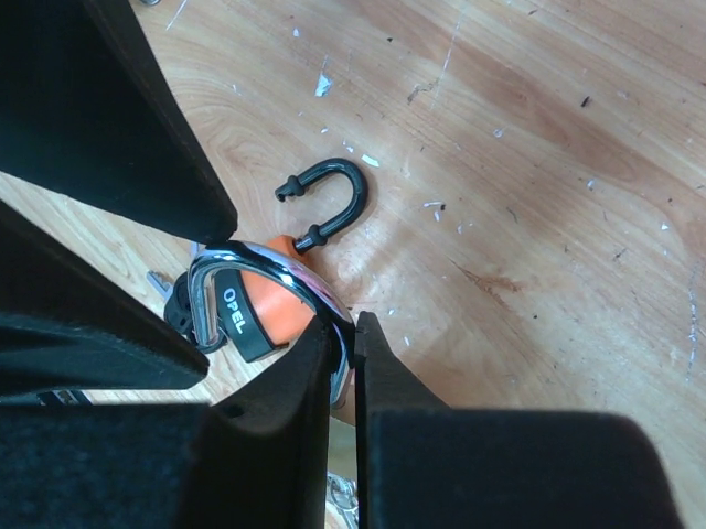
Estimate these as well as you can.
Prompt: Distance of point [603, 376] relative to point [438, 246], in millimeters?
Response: Approx. 80 millimeters.

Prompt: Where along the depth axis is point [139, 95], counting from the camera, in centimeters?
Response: Approx. 9.3 centimeters.

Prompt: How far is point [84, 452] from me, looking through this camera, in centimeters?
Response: Approx. 3.3 centimeters.

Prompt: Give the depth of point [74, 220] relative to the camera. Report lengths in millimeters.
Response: Approx. 279 millimeters.

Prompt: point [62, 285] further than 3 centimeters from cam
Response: Yes.

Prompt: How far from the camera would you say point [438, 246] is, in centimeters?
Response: Approx. 19.7 centimeters.

